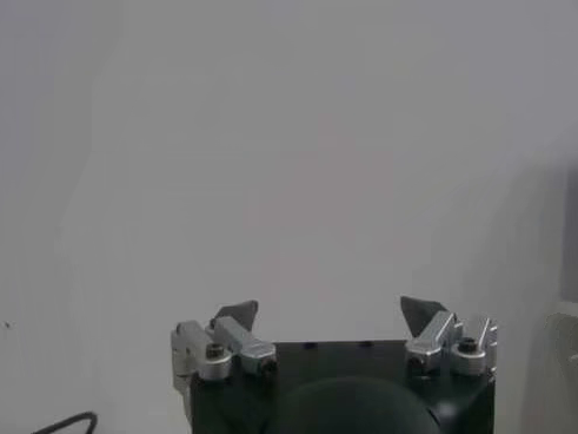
From the camera's viewpoint, the farther of pixel (555, 182) and pixel (0, 256) is pixel (555, 182).
The estimated depth of pixel (143, 136) from the camera is 20.5 in.
Pixel (523, 347) has a depth from the camera of 21.6 in.
Measured in 3D, the distance from pixel (531, 31) to pixel (112, 129) is 25.0 in.
The actual distance between pixel (0, 256) and pixel (555, 182) is close to 30.5 in.
From the viewpoint of this photo, pixel (112, 129) is 20.4 in away.
